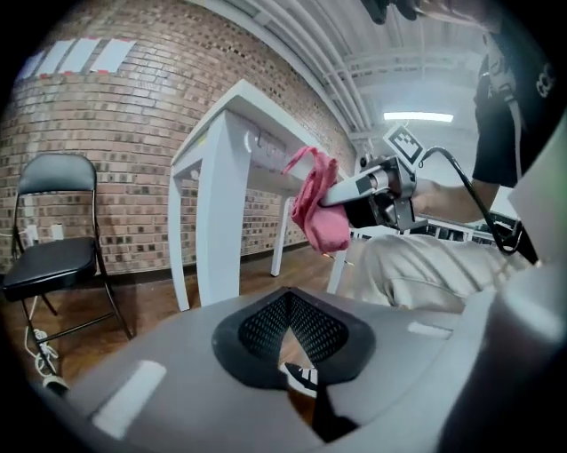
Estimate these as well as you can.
(1) Work out which of the cloth seen at (314, 208) and the leg seen at (217, 220) is closer to the camera.
Solution: The leg
(2) Pixel (268, 215) is how far from the camera?
Solution: ~1.362 m
(3) If I drew a straight line from the cloth seen at (314, 208) to pixel (268, 215), how long would it be?
Solution: ~1.206 m
(4) camera to pixel (380, 166) distance pls
Solution: ~0.153 m
(5) Compute the norm of the vector from the leg seen at (217, 220) to pixel (286, 245).
Solution: ~1.555 m
